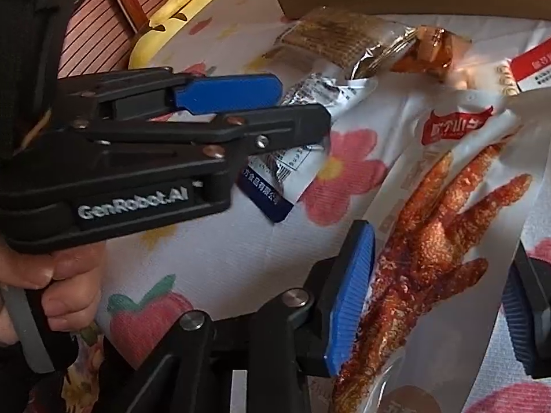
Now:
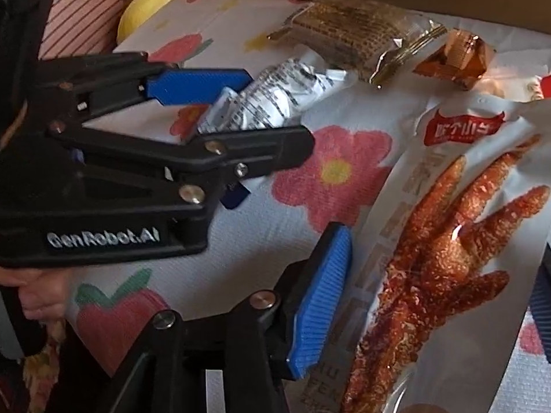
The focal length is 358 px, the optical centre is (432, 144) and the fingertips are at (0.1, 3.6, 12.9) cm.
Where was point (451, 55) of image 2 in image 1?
[420, 50]
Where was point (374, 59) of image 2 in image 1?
[349, 69]
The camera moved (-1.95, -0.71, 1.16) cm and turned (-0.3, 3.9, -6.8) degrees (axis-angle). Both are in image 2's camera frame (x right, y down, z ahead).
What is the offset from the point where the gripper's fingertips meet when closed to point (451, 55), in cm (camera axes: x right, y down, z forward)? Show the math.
In image 1: (420, 50)
Lens distortion: small
With the camera's turn undone = (420, 50) rotated by (0.3, -3.9, 6.8) degrees = (407, 45)
Disparity in x = 407 - 451 = -44 px
Pixels from centre = 407 - 432 = -25 px
Depth = (focal length * move right - pixels from centre * move ahead) / disparity = (358 * (-1.95) - (-25) * 1.16) / (-44) = (-698.1 - (-29)) / (-44) = -669.1 / (-44) = 15.2 cm
Right of the camera = (x - centre x) * depth / focal length = (451 - 432) * 15.2 / 358 = 0.8 cm
Down from the camera = (y - centre y) * depth / focal length = (55 - 144) * 15.2 / 358 = -3.8 cm
Offset = (right, down, depth) - fingertips = (0.8, -3.8, 15.2) - (0.1, 3.6, 12.9) = (0.7, -7.4, 2.3) cm
Is that point where the fingertips would close? no
